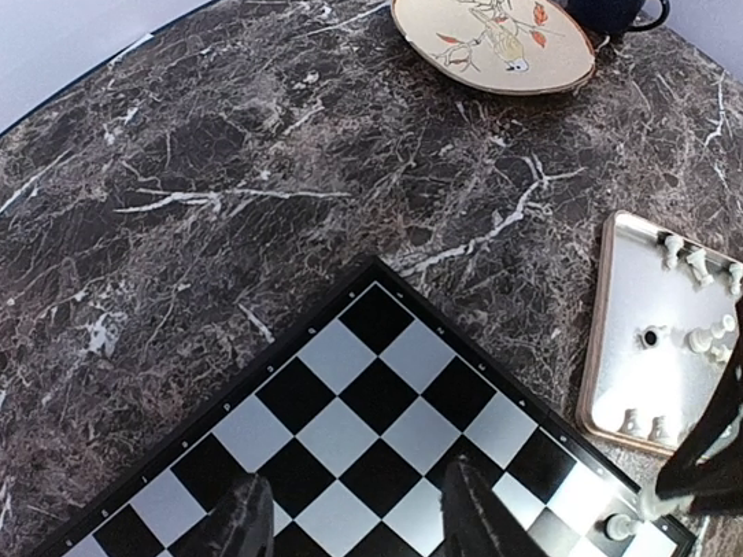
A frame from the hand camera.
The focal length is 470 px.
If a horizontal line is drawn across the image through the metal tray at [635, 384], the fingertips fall below it.
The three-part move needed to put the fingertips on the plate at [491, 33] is 5.3 inches right, 4.1 inches up and 15.7 inches forward.
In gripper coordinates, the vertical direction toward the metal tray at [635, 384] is down.
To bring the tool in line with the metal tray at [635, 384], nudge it right.
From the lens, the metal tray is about 10.2 inches away.
